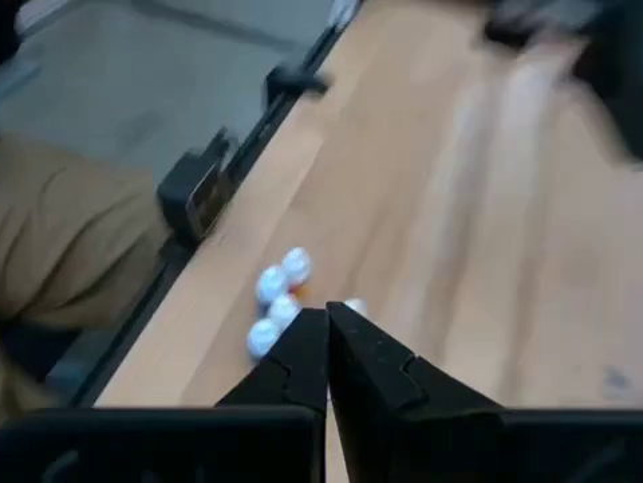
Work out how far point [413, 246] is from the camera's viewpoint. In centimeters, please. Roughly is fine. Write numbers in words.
thirty-three centimetres
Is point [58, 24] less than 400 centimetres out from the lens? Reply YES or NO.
YES
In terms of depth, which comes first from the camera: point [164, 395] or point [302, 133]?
point [164, 395]
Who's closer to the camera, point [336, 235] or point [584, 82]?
point [584, 82]
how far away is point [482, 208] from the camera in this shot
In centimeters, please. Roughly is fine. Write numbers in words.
thirty-six centimetres
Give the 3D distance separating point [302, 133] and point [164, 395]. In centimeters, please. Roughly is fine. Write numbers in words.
twenty-five centimetres
